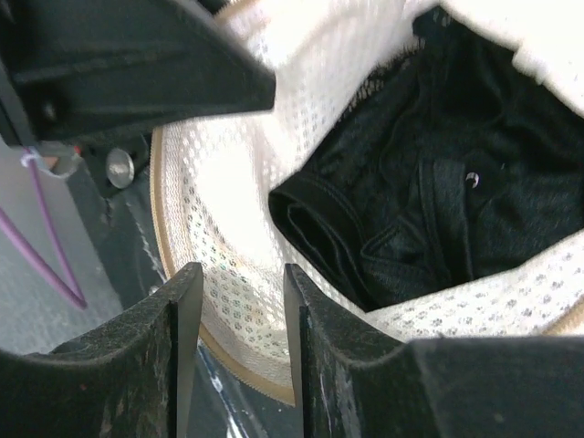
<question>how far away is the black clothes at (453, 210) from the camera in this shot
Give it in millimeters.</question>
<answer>Roughly 158mm.</answer>
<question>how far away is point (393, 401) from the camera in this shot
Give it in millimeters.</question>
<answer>Roughly 41mm.</answer>
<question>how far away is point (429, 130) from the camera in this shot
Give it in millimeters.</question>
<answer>Roughly 172mm.</answer>
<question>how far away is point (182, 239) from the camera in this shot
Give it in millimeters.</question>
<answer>Roughly 153mm.</answer>
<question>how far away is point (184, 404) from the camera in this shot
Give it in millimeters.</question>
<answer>Roughly 108mm.</answer>
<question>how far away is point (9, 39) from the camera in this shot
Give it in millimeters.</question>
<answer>Roughly 98mm.</answer>
